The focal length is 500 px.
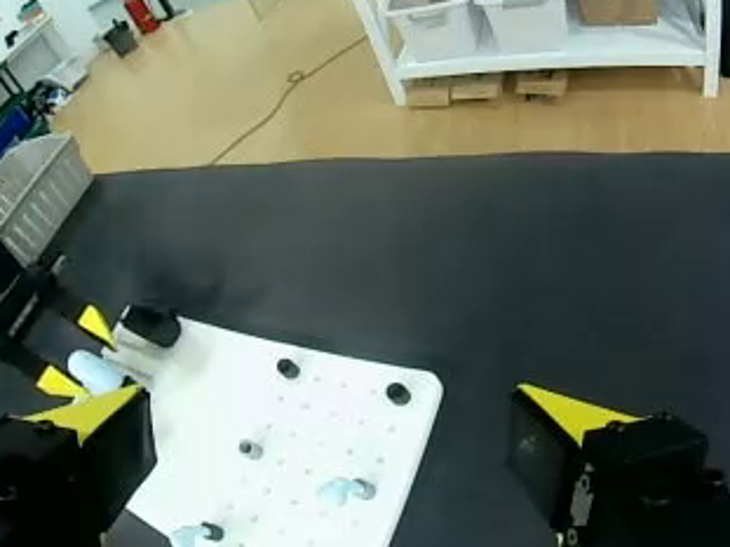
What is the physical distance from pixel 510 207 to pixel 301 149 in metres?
1.570

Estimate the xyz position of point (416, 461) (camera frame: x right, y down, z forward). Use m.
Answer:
(0.029, 0.106, 0.264)

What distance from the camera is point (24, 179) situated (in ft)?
2.315

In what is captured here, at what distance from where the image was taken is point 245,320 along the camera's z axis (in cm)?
37.7

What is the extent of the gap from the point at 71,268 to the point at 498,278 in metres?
0.479

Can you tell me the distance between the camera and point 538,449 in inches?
3.61

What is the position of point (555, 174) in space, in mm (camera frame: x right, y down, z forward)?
(144, -72, 352)

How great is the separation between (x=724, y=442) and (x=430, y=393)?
17.5cm

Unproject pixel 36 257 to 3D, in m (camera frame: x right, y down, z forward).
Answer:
(-0.439, -0.011, 0.562)

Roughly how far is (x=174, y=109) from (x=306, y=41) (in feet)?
2.665

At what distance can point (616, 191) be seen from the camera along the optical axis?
1.057ft

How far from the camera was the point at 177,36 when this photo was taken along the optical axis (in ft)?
10.924

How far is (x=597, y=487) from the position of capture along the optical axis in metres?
0.070

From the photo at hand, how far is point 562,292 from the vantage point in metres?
0.296

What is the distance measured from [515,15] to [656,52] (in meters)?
0.470

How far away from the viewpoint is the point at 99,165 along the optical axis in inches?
95.65

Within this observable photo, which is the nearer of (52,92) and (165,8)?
(52,92)

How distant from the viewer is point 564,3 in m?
1.238

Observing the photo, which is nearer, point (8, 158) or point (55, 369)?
point (55, 369)

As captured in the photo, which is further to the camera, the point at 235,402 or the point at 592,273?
the point at 235,402

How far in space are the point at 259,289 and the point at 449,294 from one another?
0.507 ft

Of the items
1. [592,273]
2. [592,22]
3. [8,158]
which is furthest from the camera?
[592,22]

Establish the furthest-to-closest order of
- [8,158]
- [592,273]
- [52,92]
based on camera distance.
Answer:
[52,92] → [8,158] → [592,273]
